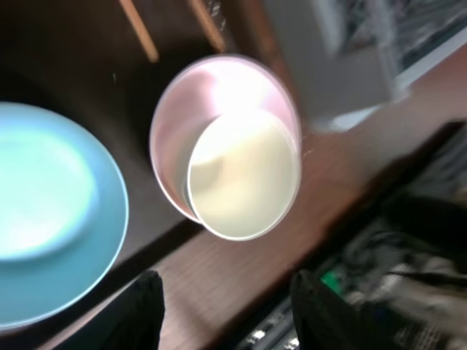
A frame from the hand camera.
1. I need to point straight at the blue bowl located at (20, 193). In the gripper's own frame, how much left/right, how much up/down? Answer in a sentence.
Move the gripper 0.129 m left and 0.026 m down.
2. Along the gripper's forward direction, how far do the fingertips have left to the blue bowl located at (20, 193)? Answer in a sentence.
It's 0.102 m.
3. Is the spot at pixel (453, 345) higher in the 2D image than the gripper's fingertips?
No.
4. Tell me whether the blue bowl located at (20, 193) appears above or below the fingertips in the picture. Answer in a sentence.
The blue bowl located at (20, 193) appears above the fingertips in the picture.
